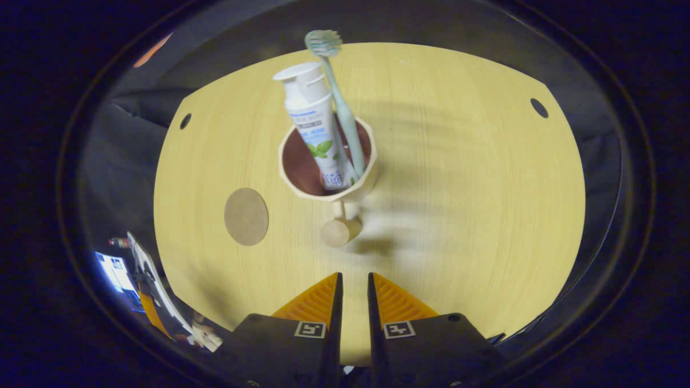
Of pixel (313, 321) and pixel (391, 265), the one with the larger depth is pixel (391, 265).
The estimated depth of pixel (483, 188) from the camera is eight inches.
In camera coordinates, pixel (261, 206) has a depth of ten inches.
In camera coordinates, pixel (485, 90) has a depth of eight inches.
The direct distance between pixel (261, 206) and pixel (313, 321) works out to eight inches.
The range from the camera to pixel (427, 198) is eight inches.
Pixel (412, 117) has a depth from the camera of nine inches.
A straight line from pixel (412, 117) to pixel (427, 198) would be five inches long.
